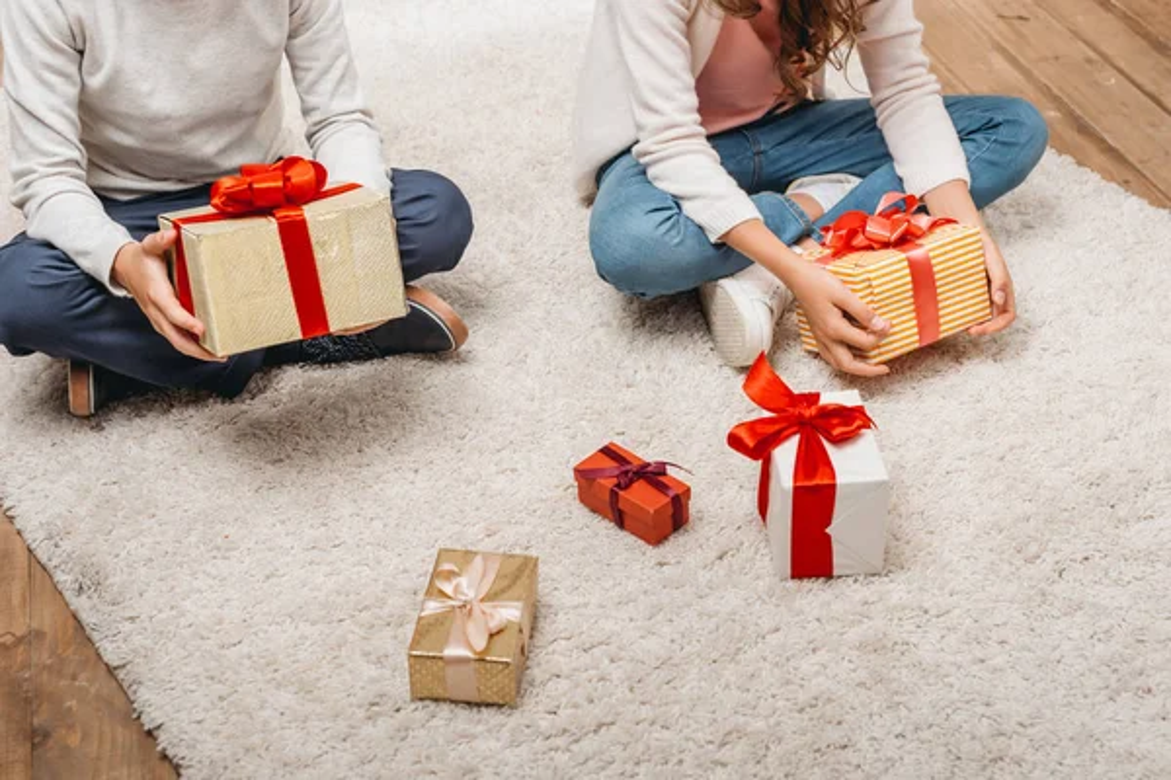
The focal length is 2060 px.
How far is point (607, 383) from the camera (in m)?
2.488
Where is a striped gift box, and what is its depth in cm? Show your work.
Location: (900, 289)
Edges: (797, 320), (984, 270)
Span in the image = sqrt((984 - 797)^2 + (320 - 270)^2) = 194 px
Physical span ≈ 22.6 cm
Depth = focal length * physical span / span in the image = 2060 * 22.6 / 194 = 240.0 cm
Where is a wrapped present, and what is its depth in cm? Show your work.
Location: (285, 258)
Edges: (170, 264), (397, 252)
Span in the image = sqrt((397 - 170)^2 + (264 - 252)^2) = 227 px
Physical span ≈ 24.4 cm
Depth = focal length * physical span / span in the image = 2060 * 24.4 / 227 = 221.4 cm
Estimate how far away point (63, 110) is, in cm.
234.2
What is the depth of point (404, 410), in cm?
246.0
